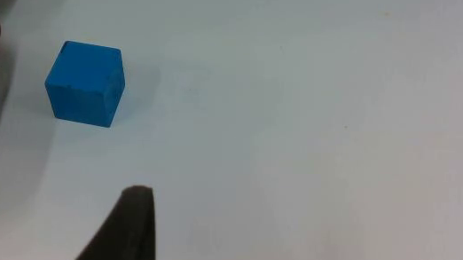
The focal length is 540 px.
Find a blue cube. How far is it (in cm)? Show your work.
Position in the image: (84, 83)
Endpoints: (78, 121), (92, 44)
Size in pixels = sqrt((92 - 78)^2 + (121 - 44)^2) = 78 px
True size: about 6.7 cm
Depth = focal length * true size / size in pixels = 540 * 6.7 / 78 = 46.4 cm
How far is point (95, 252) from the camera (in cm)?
8.6
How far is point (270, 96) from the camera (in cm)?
48.7
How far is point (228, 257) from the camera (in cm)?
39.3
